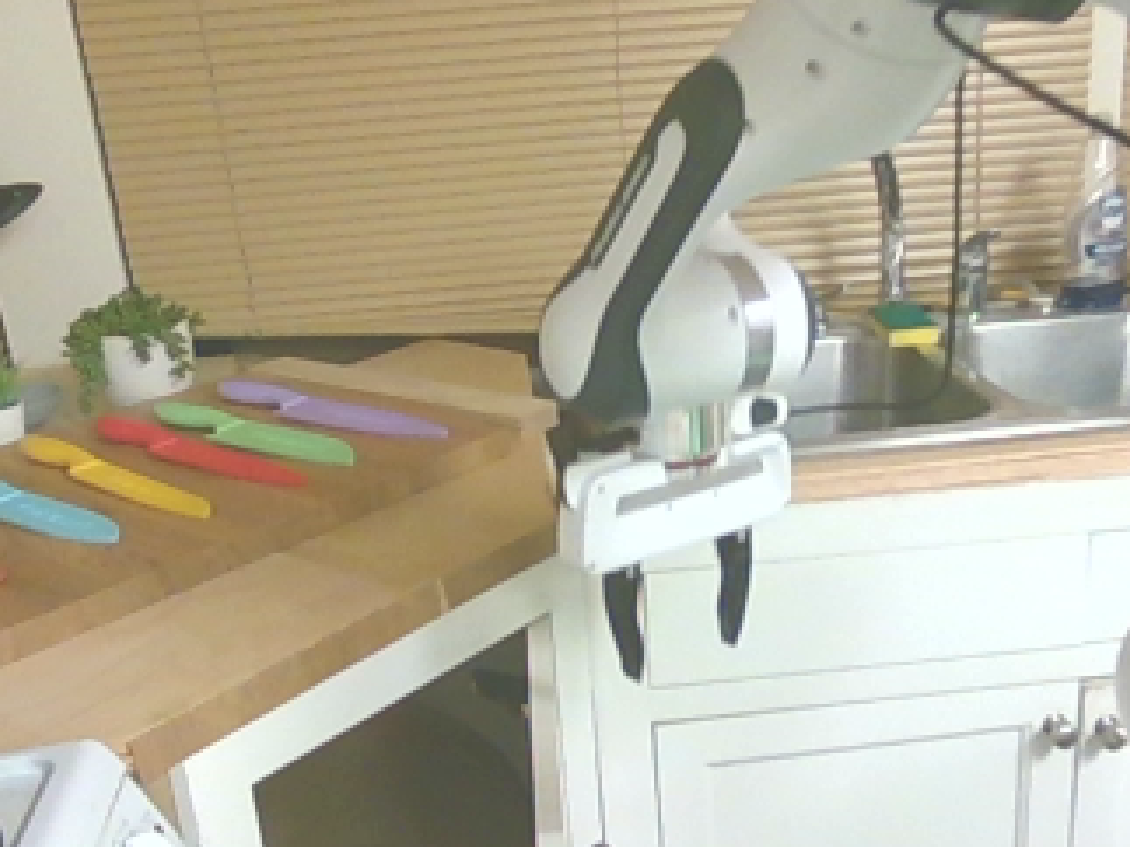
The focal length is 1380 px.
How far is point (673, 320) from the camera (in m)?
0.842
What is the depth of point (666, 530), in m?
1.011
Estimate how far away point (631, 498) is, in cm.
98.9
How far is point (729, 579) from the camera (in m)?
1.071
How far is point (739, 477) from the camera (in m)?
1.041
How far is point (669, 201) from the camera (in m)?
0.744
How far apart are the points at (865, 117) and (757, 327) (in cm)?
19.0
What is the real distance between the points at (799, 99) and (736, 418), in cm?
33.1
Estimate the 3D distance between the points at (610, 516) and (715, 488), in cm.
9.6
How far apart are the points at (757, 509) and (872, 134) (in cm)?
39.9
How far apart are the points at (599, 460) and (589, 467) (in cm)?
1.2
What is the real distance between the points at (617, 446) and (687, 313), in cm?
16.2
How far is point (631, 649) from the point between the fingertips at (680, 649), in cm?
5.2
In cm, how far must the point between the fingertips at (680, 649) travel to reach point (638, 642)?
5.6
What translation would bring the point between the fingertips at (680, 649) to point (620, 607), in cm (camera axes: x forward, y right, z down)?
-4.8, -4.7, -3.6
